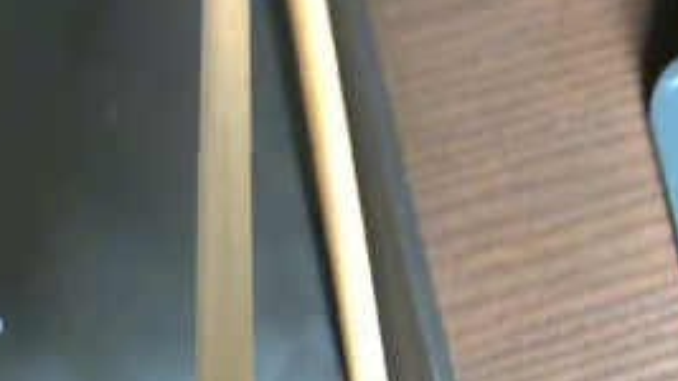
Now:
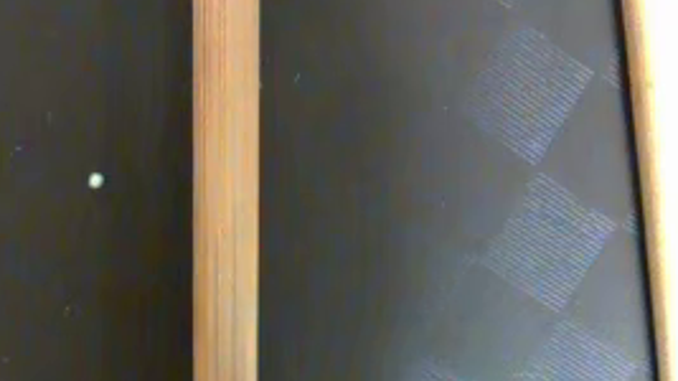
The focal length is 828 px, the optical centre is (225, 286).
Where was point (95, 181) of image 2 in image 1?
out of view
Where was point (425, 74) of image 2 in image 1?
[182, 265]
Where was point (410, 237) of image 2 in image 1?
[178, 354]
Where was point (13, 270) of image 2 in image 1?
out of view
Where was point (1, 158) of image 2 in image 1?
out of view
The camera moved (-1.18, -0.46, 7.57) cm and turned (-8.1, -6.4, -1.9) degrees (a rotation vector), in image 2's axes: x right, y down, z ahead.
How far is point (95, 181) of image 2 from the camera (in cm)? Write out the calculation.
Match in image 1: out of view, so can't triangulate
Depth ≈ 9.0 cm
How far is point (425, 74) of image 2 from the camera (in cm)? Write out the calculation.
Match in image 1: (182, 265)
Lens distortion: small
With the camera's turn undone = (182, 265) rotated by (8.1, 6.4, 1.9) degrees = (277, 147)
Disparity in x = 277 − 425 = -148 px
Pixels from centre = 277 − 225 = 52 px
Depth = (focal length × move right − pixels from centre × move ahead) / disparity = (828 × (-1.18) − 52 × 7.57) / (-148) = (-977.04 − 393.64) / (-148) = -1370.68 / (-148) = 9.3 cm
